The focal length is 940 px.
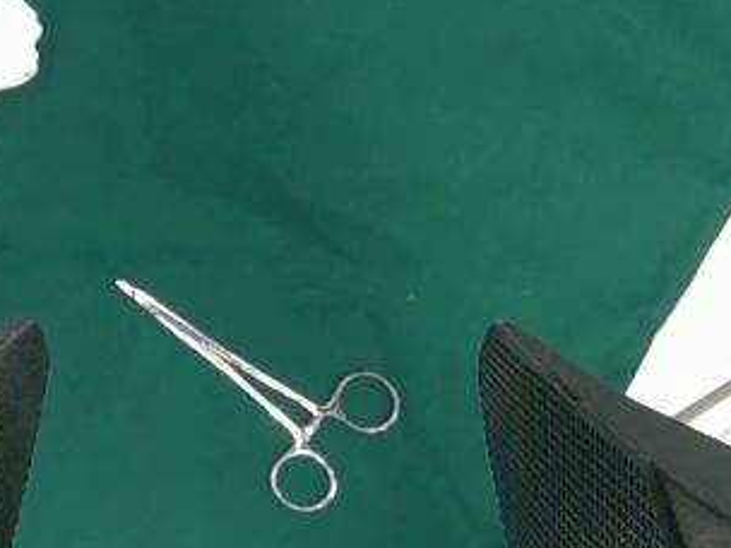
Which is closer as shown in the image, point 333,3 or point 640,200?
point 333,3

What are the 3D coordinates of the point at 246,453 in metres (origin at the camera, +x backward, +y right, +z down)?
(-0.375, -0.048, 0.071)

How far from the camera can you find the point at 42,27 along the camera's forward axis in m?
0.32

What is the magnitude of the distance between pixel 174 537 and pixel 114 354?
0.08 meters

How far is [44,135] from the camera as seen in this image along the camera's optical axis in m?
0.33

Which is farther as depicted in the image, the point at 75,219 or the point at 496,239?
the point at 496,239

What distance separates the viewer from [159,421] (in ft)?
1.19

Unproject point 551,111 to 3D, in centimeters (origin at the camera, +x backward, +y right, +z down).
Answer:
(-38.7, 7.5, -6.6)

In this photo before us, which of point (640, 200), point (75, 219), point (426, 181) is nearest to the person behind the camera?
point (75, 219)

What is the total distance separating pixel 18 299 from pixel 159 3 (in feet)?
0.40

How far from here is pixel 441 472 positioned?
1.311 ft

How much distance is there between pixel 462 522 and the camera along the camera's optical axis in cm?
40.5

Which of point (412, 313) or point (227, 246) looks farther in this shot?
point (412, 313)

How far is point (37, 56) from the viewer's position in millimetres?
324

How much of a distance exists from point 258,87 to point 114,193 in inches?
2.65

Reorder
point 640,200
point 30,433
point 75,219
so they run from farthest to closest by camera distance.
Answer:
point 640,200 → point 75,219 → point 30,433

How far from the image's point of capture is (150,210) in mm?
347

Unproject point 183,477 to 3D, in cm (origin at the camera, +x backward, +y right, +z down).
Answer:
(-36.9, -7.2, 8.0)

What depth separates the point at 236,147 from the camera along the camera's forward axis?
0.35m

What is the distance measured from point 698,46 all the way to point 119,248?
25.2 centimetres

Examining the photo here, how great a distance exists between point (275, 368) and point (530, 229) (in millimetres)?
119

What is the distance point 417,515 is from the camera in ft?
1.31

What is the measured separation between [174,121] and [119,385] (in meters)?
0.10
